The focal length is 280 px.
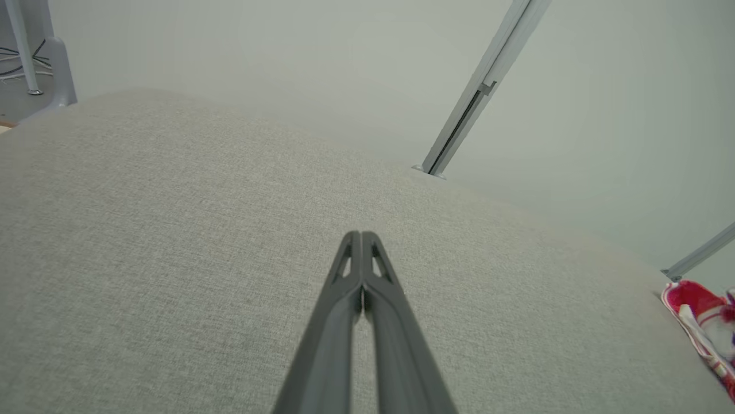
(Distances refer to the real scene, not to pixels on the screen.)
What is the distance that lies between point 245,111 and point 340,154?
6.47 inches

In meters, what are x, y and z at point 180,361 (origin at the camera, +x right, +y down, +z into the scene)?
(-0.105, 0.079, 0.153)

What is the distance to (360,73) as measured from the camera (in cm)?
67.4

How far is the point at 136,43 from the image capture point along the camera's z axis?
2.121ft

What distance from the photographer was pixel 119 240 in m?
0.19

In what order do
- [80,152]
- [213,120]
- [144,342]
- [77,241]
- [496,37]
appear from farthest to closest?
1. [496,37]
2. [213,120]
3. [80,152]
4. [77,241]
5. [144,342]

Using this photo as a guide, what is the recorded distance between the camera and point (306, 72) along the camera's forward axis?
0.68m

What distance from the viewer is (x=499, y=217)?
42.8cm

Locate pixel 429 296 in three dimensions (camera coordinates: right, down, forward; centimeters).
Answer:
(5.3, 6.7, 24.5)

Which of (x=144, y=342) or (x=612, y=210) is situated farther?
(x=612, y=210)

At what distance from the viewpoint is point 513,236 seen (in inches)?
15.24

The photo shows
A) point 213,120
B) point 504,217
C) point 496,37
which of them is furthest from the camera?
point 496,37

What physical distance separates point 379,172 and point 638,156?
32.54 inches

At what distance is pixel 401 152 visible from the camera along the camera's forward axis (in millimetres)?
798

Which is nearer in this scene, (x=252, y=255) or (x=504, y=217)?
(x=252, y=255)

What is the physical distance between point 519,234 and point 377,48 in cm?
51.7

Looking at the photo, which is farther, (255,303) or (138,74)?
(138,74)

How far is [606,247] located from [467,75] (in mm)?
478

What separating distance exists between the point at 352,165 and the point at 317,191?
101 millimetres

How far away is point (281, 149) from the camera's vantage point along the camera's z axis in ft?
1.16

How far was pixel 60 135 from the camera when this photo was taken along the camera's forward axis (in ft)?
0.82

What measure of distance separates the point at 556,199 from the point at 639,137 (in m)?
0.26

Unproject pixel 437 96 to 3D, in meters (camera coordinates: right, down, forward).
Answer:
(0.172, -0.308, 0.700)
